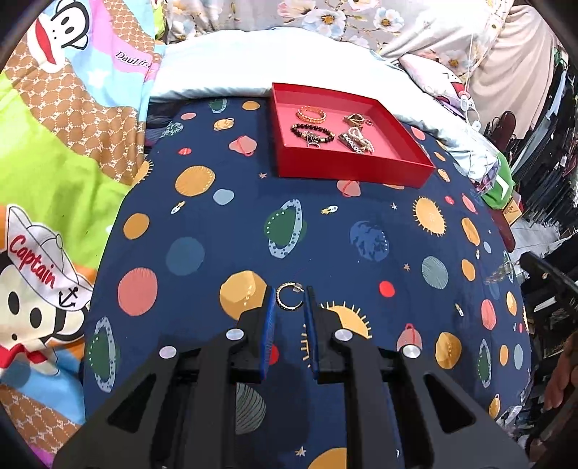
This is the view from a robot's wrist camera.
**Question:** Point to the red tray. If it isn't there, say can't see it.
**Answer:** 356,170

**Question:** The navy planet-print cloth @ 224,231 is how far from the camera? Give it in cm. No need to be exact. Don't use digits. If it isn't there, say can't see it.
**Answer:** twenty-two centimetres

